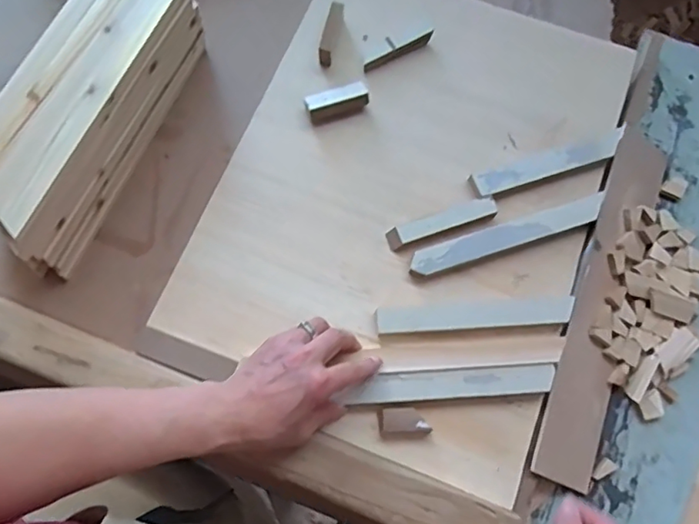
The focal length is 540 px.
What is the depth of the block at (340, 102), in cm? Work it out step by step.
Edge pixels: (307, 111), (368, 93)
Real size: about 7.8 cm
Size in pixels = sqrt((368 - 307)^2 + (111 - 93)^2) = 64 px
Distance from the camera = focal length * real size / size in pixels = 540 * 7.8 / 64 = 65.8 cm
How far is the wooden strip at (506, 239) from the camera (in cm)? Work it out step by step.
Edge pixels: (409, 267), (601, 205)
Real size: about 23.1 cm
Size in pixels = sqrt((601 - 409)^2 + (267 - 205)^2) = 202 px
Distance from the camera = focal length * real size / size in pixels = 540 * 23.1 / 202 = 61.8 cm
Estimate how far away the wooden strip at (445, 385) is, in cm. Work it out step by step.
Edge pixels: (337, 394), (553, 379)
Real size: about 22.6 cm
Size in pixels = sqrt((553 - 337)^2 + (394 - 379)^2) = 217 px
Distance from the camera = focal length * real size / size in pixels = 540 * 22.6 / 217 = 56.2 cm
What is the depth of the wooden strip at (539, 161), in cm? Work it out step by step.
Edge pixels: (471, 185), (622, 136)
Real size: about 18.9 cm
Size in pixels = sqrt((622 - 471)^2 + (185 - 136)^2) = 159 px
Distance from the camera = focal length * real size / size in pixels = 540 * 18.9 / 159 = 64.2 cm
